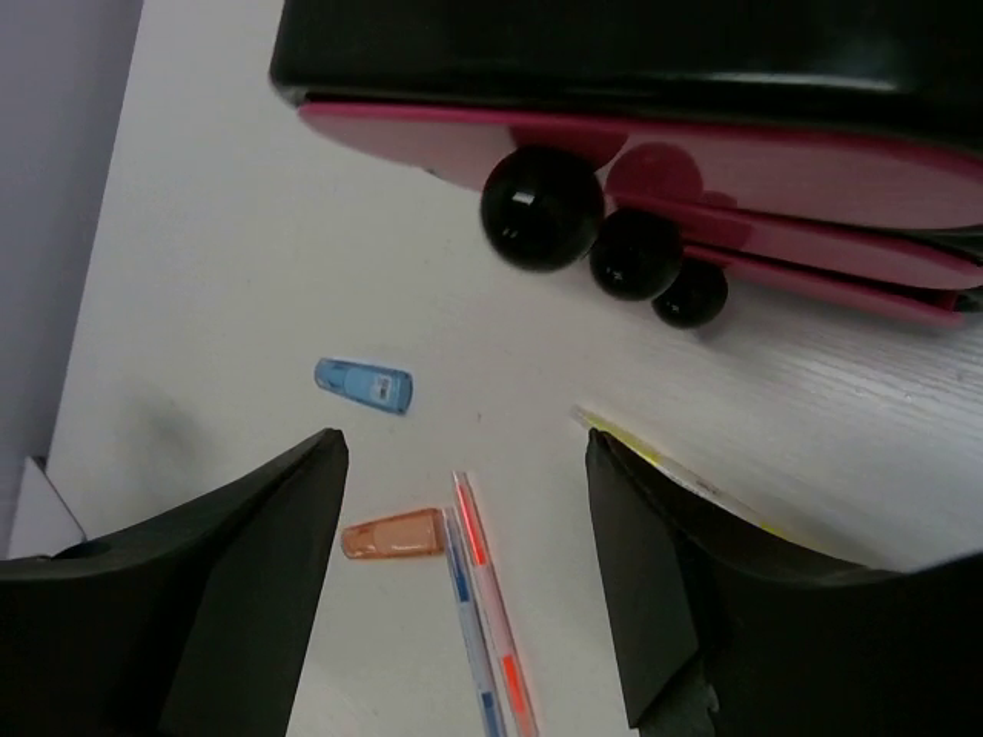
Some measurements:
### Sideways move to line up with the orange pen at x=483, y=568, please. In mm, please.
right by 1

### Does the light-blue pen at x=476, y=645 lie closer than 100 mm to the tips of the claw? Reply YES or NO.
NO

### Along the approach axis only, how far from the fingertips to the orange pen at x=483, y=568? In mm, please. Digits only.
46

